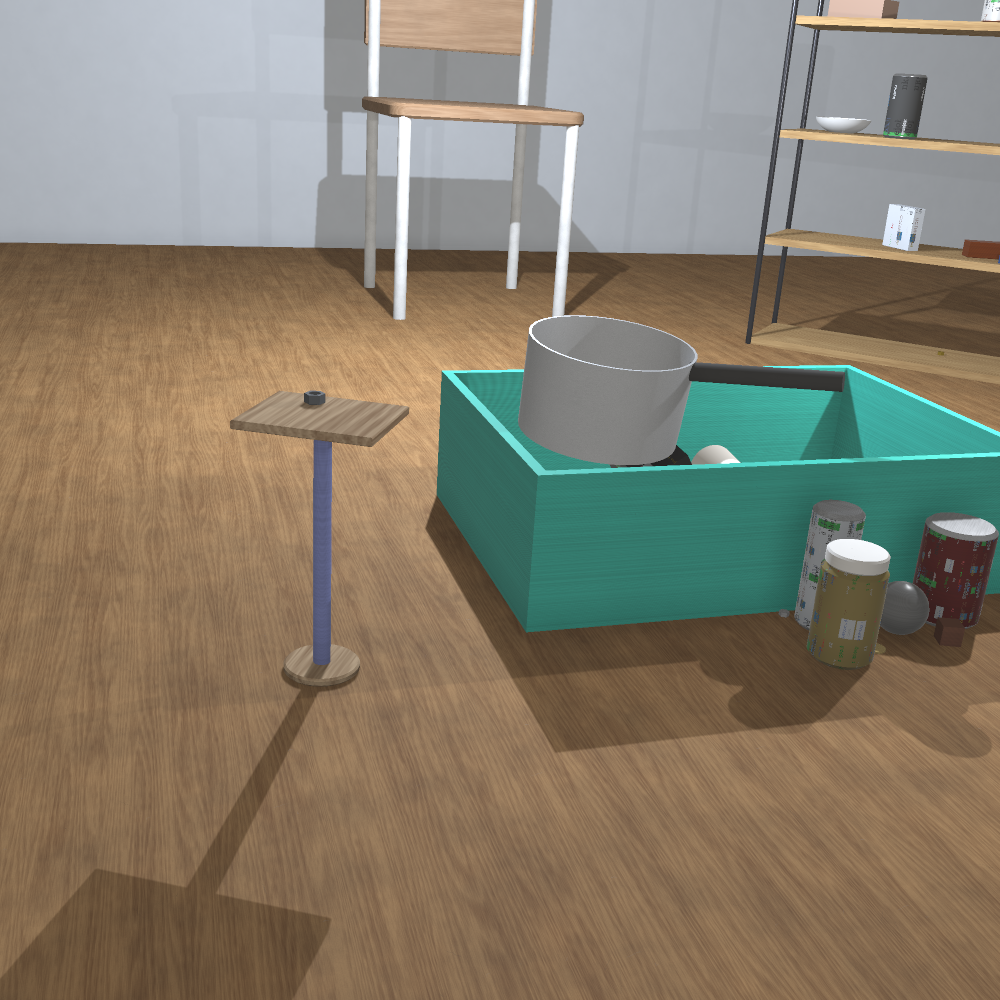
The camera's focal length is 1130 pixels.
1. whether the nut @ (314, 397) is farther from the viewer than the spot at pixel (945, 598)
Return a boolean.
false
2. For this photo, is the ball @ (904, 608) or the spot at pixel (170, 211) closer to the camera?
The ball @ (904, 608), by the look of it.
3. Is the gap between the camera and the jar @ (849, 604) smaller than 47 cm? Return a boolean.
false
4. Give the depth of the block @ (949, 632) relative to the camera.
The camera is 117.1 cm from the block @ (949, 632).
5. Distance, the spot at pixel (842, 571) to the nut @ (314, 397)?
I'd say 52.5 cm.
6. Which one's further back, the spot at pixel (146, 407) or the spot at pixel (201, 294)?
The spot at pixel (201, 294) is further.
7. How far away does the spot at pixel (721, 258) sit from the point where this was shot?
I'd estimate 374.5 cm.
